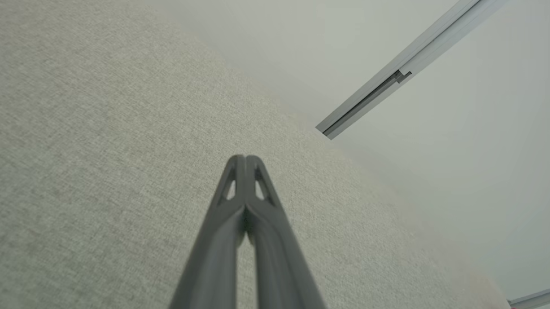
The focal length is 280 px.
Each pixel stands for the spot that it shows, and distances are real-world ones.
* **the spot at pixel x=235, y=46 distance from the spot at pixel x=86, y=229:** 61 centimeters
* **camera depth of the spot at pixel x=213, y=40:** 66 centimeters
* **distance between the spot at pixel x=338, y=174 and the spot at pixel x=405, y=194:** 60 centimeters
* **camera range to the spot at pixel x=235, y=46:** 67 centimeters
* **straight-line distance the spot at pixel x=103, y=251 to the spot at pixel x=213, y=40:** 62 centimeters
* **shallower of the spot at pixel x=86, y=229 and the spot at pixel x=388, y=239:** the spot at pixel x=86, y=229
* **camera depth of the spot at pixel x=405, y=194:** 89 centimeters
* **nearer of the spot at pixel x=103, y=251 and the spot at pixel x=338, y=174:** the spot at pixel x=103, y=251
